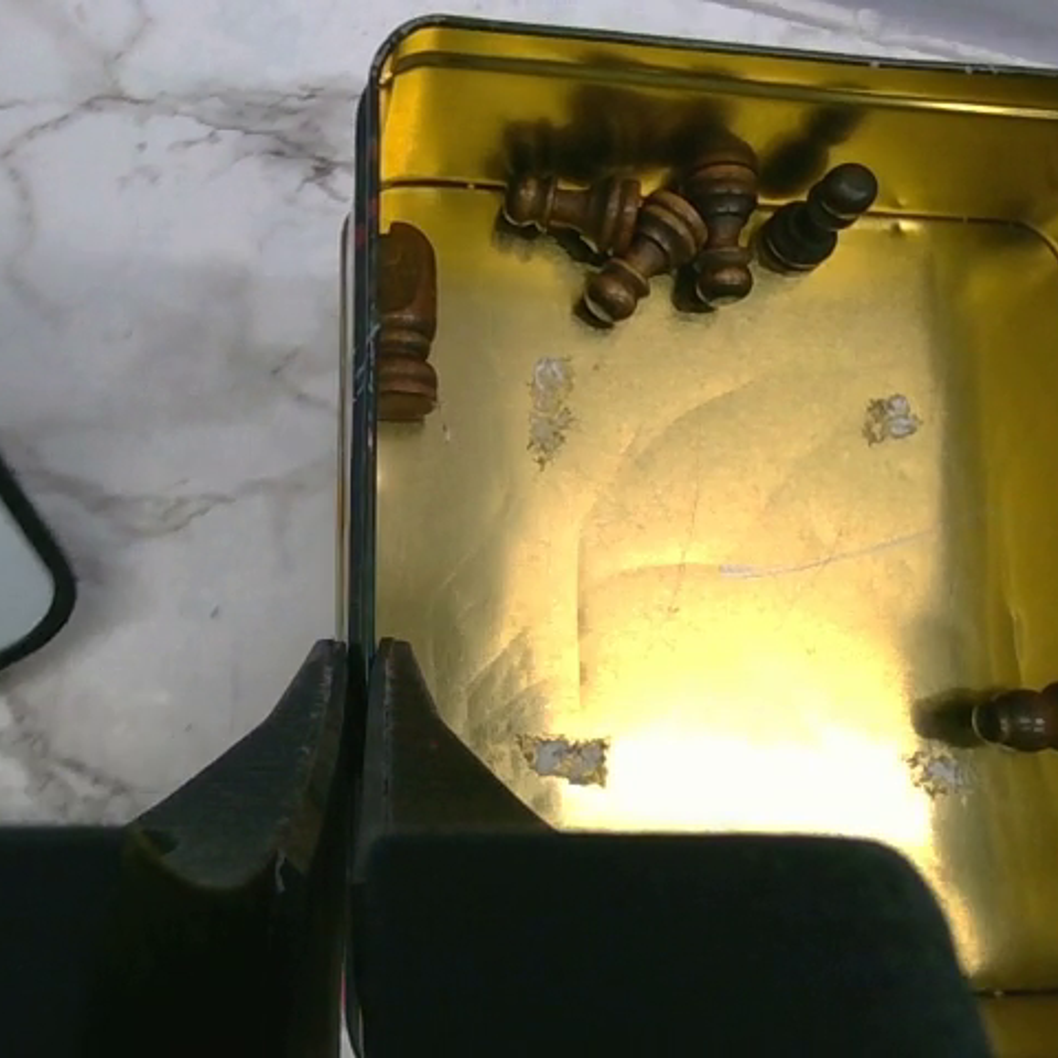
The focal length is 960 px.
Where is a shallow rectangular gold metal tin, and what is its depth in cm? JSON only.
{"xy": [710, 589], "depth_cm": 19.6}
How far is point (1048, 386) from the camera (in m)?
0.208
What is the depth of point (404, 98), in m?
0.175
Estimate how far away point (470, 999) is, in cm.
3.1
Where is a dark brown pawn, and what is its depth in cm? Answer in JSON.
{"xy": [673, 232], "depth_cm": 19.4}
